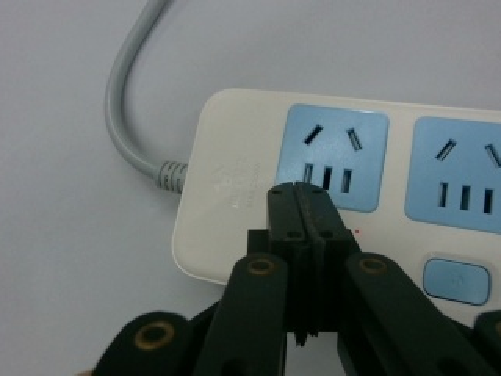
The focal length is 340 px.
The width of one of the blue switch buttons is 11mm.
